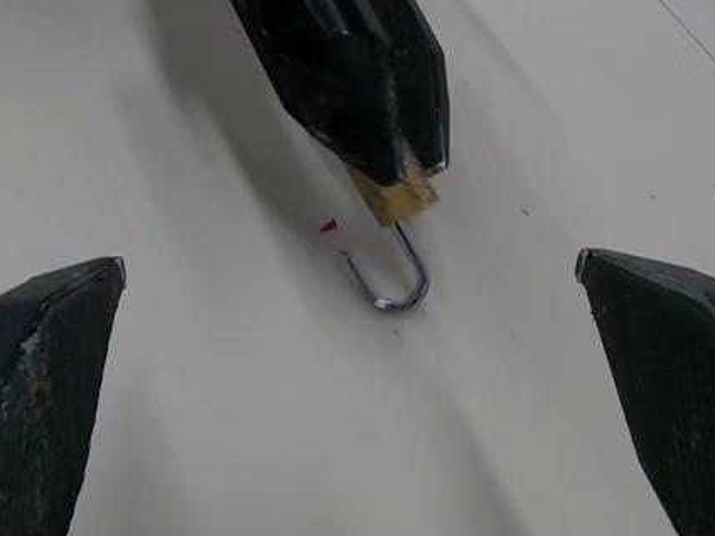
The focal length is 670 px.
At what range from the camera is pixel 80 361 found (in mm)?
83

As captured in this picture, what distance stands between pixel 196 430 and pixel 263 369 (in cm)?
2.3

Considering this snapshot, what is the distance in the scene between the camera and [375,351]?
0.596ft

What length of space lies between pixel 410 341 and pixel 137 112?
0.347 feet

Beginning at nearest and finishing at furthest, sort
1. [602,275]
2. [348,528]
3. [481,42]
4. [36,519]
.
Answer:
[36,519] → [602,275] → [348,528] → [481,42]

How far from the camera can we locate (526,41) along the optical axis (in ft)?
0.917

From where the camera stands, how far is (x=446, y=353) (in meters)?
0.189

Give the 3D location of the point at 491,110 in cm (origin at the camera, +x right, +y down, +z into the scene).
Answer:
(4.9, -5.8, 24.8)

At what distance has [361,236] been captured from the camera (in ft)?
0.653

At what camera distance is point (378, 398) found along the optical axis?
0.176m

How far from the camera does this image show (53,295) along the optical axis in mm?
76

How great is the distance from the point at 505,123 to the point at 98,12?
0.149 metres

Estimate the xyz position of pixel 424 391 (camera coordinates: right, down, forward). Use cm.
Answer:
(1.7, 3.2, 18.1)

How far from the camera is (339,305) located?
0.185 metres

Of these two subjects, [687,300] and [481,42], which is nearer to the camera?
[687,300]

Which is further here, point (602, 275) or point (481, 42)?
point (481, 42)

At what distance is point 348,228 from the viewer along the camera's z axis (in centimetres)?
19.9

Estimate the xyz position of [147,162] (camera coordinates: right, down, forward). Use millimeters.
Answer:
(-61, -31, 187)

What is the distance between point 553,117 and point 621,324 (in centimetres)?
17.9

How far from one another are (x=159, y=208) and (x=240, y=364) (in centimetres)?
5.1

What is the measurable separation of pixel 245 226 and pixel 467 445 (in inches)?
3.27

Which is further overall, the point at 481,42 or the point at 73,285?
the point at 481,42

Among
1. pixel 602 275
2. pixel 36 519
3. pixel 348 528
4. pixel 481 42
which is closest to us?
pixel 36 519
